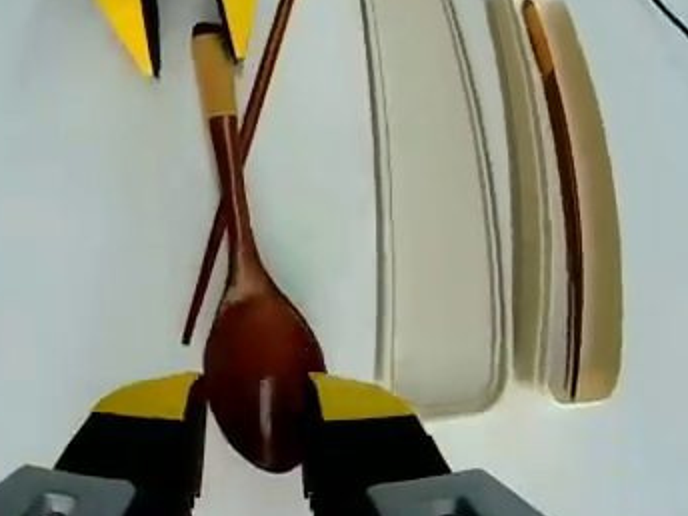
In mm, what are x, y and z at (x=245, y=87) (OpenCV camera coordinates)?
(-41, -72, 164)

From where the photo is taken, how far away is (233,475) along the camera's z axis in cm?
13.2

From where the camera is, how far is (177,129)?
0.501ft

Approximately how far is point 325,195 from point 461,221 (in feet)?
0.193

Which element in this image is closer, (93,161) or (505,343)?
(93,161)

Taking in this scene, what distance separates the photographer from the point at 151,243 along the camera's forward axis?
14.1 cm

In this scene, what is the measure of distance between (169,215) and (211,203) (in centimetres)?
1.6

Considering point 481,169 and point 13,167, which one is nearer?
point 13,167

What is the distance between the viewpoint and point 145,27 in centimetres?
13.6

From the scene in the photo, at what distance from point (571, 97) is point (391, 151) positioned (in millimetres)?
120

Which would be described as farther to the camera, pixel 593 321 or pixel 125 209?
pixel 593 321

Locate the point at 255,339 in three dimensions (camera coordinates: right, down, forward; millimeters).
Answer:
(-27, 26, 130)

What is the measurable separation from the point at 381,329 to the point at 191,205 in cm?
8.4

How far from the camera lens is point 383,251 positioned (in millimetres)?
162

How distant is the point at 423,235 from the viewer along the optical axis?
16.7cm

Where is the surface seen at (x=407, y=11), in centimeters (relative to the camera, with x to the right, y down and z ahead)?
(4.0, -12.9, 19.7)

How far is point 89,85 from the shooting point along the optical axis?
0.481ft

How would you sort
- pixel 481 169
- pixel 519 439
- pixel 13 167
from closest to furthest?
pixel 13 167
pixel 519 439
pixel 481 169

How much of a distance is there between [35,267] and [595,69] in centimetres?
33.6

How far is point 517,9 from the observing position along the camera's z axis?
18.9 cm

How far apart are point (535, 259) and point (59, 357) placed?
0.608ft

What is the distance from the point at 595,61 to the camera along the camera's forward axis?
0.235m

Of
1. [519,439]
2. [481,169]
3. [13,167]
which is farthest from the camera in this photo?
[481,169]
